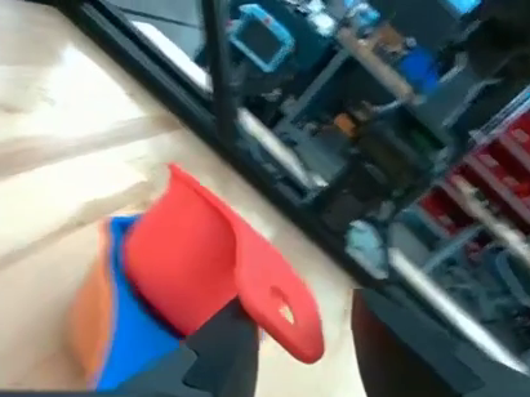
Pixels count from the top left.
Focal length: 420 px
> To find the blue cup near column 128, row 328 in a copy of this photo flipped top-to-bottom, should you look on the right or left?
left
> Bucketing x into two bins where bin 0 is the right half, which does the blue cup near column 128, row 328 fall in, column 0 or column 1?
column 1
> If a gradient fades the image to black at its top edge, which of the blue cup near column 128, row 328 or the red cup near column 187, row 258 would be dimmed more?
the red cup
